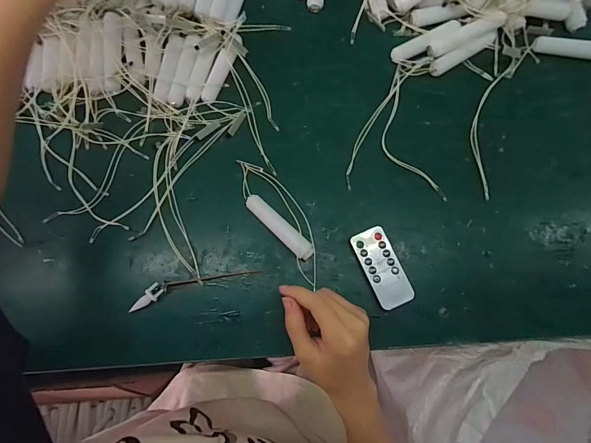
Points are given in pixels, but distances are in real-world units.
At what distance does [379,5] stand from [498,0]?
138mm

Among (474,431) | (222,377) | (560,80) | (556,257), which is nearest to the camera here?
(474,431)

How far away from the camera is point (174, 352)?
349 mm

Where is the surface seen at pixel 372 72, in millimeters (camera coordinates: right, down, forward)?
(93, -181, 422)

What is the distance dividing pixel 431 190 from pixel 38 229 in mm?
438

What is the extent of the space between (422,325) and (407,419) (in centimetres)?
14.1

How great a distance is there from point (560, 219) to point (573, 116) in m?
0.133

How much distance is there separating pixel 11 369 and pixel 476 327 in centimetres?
42.0

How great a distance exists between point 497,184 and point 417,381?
10.13 inches

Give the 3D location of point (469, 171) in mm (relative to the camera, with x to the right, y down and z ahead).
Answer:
(199, -58, 405)

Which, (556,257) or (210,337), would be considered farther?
(556,257)

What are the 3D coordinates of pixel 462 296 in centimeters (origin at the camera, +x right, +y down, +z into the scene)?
(17.7, 8.0, 37.5)

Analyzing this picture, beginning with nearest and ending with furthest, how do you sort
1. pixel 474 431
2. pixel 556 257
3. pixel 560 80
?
pixel 474 431 → pixel 556 257 → pixel 560 80

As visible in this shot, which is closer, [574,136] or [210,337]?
[210,337]

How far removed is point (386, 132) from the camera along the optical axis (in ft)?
1.346

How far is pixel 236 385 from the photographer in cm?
60.4

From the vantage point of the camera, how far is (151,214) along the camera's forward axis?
1.227 feet

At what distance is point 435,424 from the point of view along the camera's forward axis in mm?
391

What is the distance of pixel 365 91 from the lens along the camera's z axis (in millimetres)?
417

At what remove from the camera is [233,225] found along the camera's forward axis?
14.82 inches

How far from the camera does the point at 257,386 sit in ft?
1.965

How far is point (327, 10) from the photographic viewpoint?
1.467 feet

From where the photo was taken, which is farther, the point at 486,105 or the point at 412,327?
the point at 486,105
